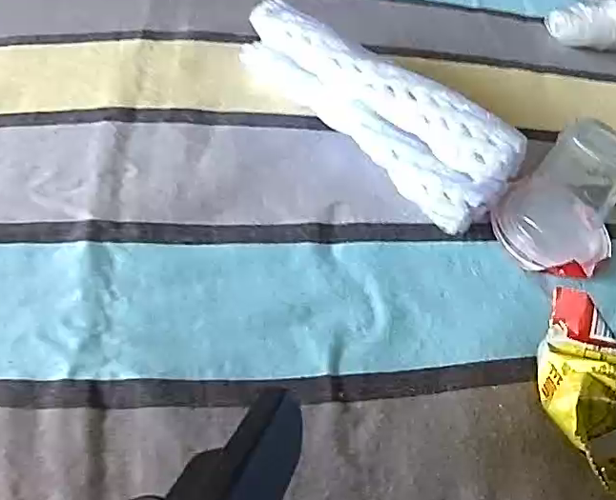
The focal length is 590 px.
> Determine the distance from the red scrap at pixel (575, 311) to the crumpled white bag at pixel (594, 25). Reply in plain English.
Straight line: 202mm.
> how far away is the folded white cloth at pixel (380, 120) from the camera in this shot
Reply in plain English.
Maybe 192mm.
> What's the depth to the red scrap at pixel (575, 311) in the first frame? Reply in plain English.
It's about 147mm away.
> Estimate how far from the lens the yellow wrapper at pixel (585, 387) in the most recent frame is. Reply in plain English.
Depth: 125mm.
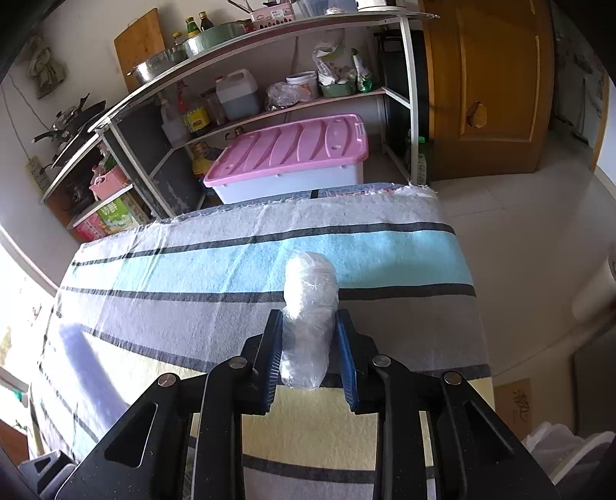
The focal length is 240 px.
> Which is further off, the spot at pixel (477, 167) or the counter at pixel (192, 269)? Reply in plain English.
The spot at pixel (477, 167) is farther.
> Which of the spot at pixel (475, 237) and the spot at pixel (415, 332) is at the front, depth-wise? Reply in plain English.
The spot at pixel (415, 332) is the nearer one.
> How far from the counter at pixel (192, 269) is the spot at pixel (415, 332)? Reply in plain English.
Best guess: 171mm.
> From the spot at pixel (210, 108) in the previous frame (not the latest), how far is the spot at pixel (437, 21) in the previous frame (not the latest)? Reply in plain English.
Roughly 134mm in a straight line.
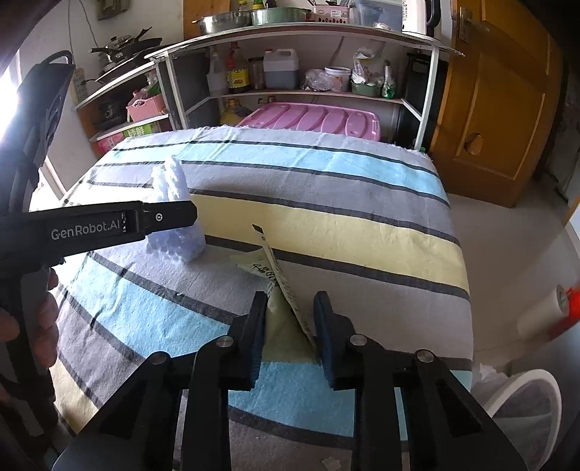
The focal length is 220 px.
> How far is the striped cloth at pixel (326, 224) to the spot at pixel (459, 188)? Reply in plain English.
About 1195mm apart.
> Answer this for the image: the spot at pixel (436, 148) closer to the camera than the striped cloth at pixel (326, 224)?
no
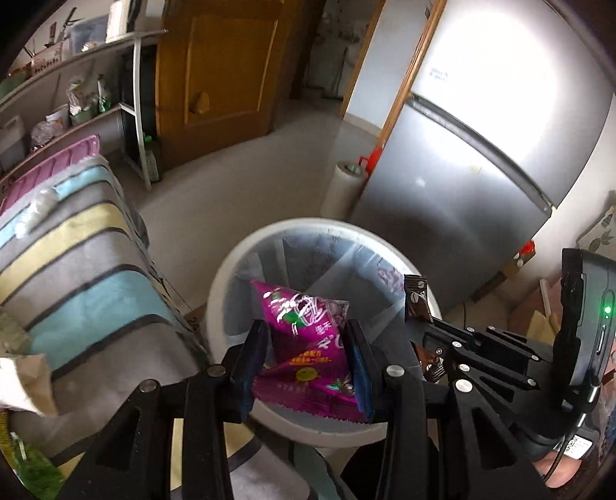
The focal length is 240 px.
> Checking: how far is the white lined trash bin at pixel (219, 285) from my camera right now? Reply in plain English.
It's 200mm away.
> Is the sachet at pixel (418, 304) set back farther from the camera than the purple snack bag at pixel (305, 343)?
yes
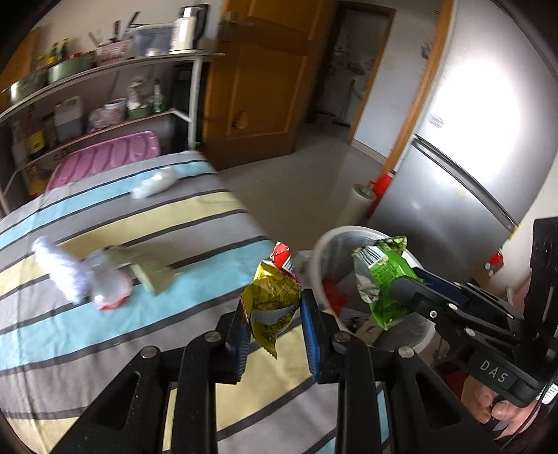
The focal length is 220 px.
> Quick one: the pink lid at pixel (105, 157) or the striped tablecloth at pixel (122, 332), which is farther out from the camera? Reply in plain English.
The pink lid, I'd say.
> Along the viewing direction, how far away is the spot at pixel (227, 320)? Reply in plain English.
Depth: 91mm.
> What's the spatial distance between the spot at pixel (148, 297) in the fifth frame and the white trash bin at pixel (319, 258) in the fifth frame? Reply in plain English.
Approximately 225mm.
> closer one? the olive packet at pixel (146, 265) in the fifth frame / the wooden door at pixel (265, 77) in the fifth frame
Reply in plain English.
The olive packet is nearer.
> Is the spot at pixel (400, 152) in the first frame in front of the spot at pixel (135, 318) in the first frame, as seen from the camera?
no
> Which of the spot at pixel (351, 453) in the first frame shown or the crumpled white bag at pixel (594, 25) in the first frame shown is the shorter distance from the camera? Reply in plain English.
The closer one is the spot at pixel (351, 453) in the first frame shown.
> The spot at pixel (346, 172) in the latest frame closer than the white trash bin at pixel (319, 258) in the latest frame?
no
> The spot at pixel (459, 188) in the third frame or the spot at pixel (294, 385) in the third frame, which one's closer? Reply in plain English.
It's the spot at pixel (294, 385) in the third frame.
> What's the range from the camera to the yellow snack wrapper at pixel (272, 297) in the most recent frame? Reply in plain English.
Roughly 107mm.
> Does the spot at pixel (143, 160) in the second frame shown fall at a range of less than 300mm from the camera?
no
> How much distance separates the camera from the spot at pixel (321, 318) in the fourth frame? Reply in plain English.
Estimated at 106mm.
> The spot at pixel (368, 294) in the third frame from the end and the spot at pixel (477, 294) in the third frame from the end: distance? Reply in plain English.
Roughly 849mm in a straight line.
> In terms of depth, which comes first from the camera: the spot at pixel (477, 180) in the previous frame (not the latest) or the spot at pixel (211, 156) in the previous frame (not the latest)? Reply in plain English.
The spot at pixel (477, 180) in the previous frame (not the latest) is closest.
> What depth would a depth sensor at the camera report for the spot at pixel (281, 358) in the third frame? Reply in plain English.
106mm from the camera.
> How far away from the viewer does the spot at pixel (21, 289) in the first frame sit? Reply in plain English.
I'd estimate 158mm.
